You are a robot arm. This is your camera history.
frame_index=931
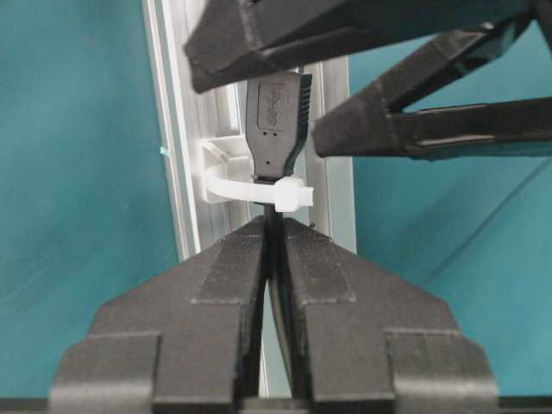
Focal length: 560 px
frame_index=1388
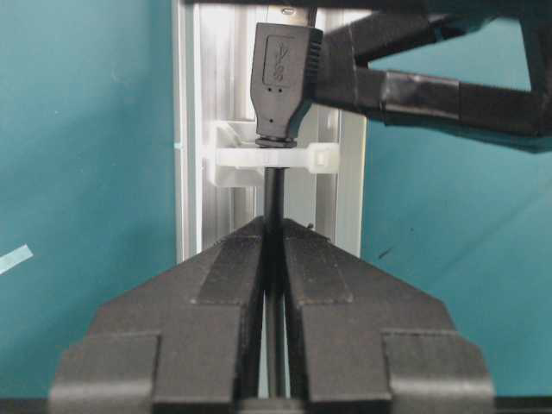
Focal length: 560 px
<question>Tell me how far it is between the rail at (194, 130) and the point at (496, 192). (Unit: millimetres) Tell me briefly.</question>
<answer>Best guess: 151 mm.</answer>
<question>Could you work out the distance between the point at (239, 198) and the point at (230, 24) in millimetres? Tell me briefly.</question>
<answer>Around 54 mm.</answer>
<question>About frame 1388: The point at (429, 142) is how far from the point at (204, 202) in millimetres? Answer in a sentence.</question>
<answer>The distance is about 110 mm.</answer>
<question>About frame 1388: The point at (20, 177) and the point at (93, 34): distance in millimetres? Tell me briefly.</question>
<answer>50 mm</answer>
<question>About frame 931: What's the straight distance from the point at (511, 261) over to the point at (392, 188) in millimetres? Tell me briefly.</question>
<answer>Around 83 mm.</answer>
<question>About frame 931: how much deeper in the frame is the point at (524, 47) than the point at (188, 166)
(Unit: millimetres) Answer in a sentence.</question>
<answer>The point at (524, 47) sits 72 mm further back.</answer>
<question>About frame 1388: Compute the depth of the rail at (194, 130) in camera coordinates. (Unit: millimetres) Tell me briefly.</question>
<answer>Estimated at 174 mm.</answer>
